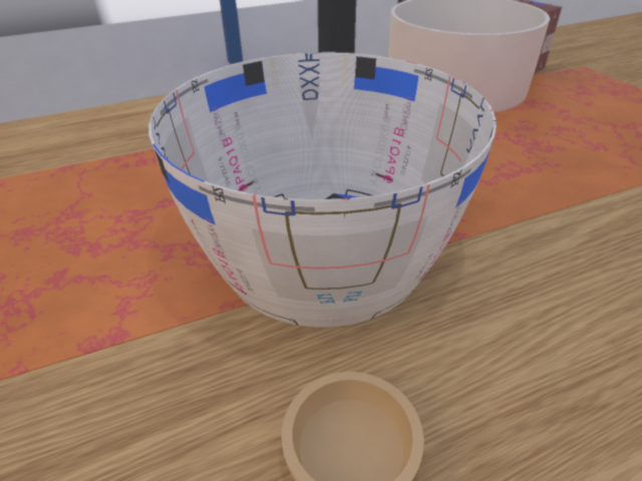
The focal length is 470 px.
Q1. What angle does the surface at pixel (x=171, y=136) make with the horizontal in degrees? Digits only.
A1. 83

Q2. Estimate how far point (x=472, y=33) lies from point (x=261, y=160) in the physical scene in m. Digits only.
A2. 0.25

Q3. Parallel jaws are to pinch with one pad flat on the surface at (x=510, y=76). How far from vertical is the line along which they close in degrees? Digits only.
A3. 88

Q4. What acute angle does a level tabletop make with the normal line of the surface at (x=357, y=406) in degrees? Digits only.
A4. 89

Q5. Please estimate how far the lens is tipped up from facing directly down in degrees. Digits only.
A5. 51

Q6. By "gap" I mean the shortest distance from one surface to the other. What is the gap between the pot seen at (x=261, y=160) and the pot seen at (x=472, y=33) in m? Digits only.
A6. 0.17

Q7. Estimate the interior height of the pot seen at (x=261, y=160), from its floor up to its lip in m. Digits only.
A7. 0.10

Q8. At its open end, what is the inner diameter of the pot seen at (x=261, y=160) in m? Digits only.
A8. 0.18

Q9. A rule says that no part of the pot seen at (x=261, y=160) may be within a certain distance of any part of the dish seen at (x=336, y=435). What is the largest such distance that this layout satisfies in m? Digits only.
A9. 0.03

